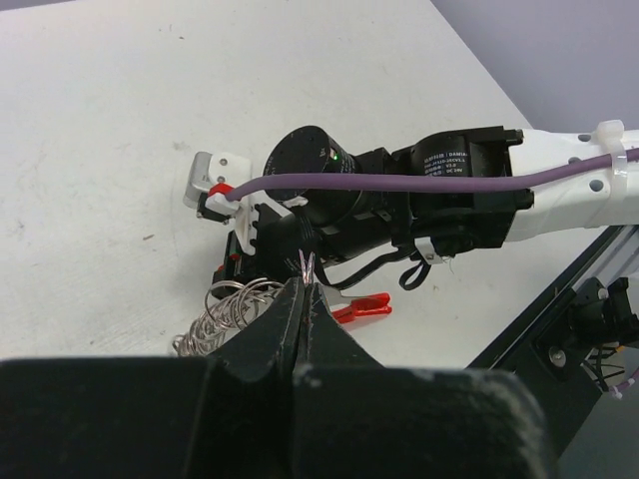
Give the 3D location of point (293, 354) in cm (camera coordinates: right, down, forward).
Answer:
(-0.5, 2.3, 8.2)

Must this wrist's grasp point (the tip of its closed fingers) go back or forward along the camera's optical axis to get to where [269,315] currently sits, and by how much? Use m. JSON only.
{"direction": "back", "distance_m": 0.045}

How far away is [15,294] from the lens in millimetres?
381

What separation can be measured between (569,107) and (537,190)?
643 mm

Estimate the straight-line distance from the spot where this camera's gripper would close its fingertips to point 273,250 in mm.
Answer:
170

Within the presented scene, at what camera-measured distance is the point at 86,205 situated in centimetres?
43.4

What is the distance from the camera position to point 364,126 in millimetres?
612

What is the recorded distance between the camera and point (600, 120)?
2.325 feet

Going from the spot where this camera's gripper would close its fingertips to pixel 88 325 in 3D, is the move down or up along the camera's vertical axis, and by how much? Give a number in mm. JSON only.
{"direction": "down", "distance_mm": 65}

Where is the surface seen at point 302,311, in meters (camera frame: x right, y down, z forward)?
(-0.004, 0.019, 0.109)

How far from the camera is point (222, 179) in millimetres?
292

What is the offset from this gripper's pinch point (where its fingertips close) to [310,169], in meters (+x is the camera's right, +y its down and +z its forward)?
(0.000, -0.064, 0.099)

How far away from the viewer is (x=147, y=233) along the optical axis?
0.445 meters

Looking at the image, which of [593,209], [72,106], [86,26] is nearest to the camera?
[593,209]

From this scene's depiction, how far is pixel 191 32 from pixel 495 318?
60.7 cm

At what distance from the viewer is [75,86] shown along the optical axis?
1.574ft

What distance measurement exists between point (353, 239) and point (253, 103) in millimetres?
348

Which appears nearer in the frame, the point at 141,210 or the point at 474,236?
the point at 474,236

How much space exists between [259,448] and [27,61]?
1.945ft

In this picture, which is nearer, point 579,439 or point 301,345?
point 301,345

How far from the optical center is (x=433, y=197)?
0.260 m

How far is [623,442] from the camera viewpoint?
0.554 m

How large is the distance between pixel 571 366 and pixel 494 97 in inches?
19.57

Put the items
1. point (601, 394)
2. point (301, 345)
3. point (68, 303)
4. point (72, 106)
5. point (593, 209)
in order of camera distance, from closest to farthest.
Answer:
point (301, 345) → point (593, 209) → point (68, 303) → point (72, 106) → point (601, 394)

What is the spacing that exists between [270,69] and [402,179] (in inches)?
17.55

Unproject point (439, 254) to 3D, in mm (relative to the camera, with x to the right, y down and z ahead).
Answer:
(87, 8, 280)
